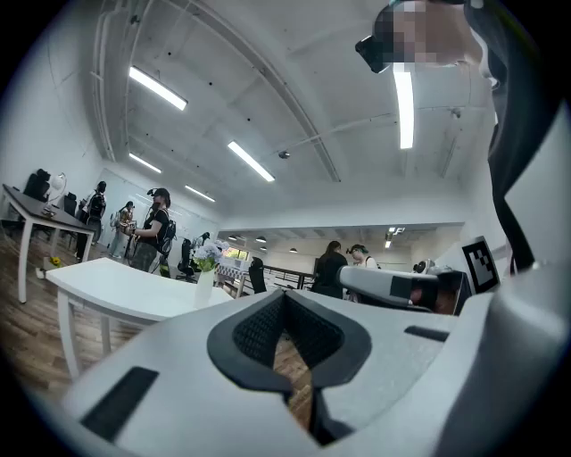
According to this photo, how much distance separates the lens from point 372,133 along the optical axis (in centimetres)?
198.2

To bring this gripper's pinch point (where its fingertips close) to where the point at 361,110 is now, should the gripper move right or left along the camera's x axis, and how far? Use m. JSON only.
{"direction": "right", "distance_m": 1.287}

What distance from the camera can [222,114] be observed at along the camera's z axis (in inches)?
90.77

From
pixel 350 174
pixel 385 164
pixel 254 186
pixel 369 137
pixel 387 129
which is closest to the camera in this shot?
pixel 387 129

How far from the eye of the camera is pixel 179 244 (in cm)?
467.2

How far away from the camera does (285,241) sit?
6.793 meters

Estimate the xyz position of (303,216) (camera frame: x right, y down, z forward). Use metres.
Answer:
(0.561, -0.295, 3.828)

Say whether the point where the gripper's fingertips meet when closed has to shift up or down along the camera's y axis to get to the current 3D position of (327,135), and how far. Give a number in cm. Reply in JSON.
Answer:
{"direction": "up", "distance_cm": 185.5}

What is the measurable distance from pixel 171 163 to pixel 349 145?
19.366 ft

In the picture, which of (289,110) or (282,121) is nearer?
(289,110)

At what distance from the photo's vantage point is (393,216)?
2.477 metres

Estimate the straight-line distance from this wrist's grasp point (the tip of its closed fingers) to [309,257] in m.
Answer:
6.263

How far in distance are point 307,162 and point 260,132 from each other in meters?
1.342

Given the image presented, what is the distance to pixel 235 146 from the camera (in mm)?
2161

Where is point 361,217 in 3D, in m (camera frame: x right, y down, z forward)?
(1.805, -0.219, 2.887)

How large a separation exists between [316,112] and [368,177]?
202.6cm

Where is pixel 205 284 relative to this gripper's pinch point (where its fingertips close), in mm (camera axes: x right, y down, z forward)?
(-378, 218, 446)

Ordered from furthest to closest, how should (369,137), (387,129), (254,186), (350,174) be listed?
(254,186) → (350,174) → (369,137) → (387,129)

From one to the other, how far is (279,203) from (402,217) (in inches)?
138.47

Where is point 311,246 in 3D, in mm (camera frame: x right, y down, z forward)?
(1306, 953, 6268)

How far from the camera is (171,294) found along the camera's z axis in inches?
22.20

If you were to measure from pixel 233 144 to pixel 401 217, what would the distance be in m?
3.667

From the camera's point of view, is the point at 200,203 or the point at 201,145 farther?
the point at 200,203

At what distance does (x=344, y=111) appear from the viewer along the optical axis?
69.38 inches

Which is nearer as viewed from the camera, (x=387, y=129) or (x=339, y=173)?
(x=387, y=129)

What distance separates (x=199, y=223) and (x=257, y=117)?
4903 mm

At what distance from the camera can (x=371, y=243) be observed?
601.4 cm
